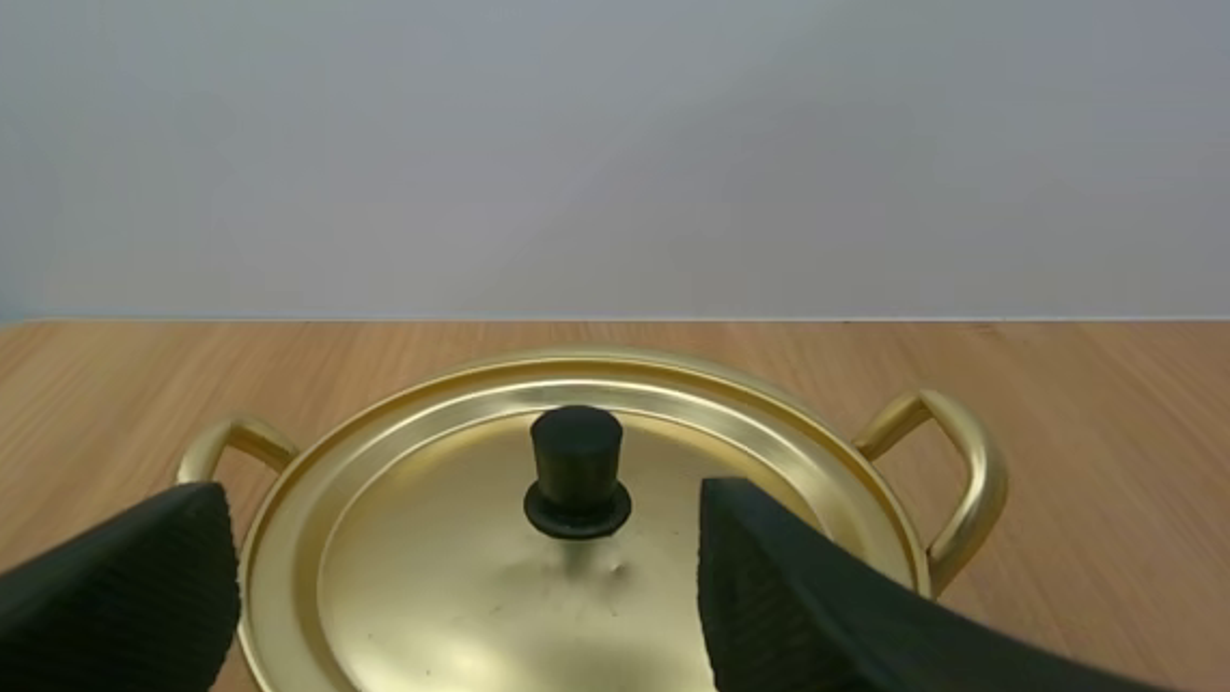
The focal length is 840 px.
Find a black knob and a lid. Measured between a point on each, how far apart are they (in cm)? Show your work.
Black knob: pixel (576, 499), depth ≈ 20.4 cm
Lid: pixel (470, 619), depth ≈ 18.6 cm
Gap in the image plane ≈ 3.3 cm
Depth gap = 20.4 - 18.6 = 1.8 cm
Total distance = √(gap in the image plane² + depth gap²) = √(3.3² + 1.8²) = 3.8 cm
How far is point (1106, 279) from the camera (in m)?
0.422
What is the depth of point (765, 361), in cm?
40.9
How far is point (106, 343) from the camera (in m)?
0.444
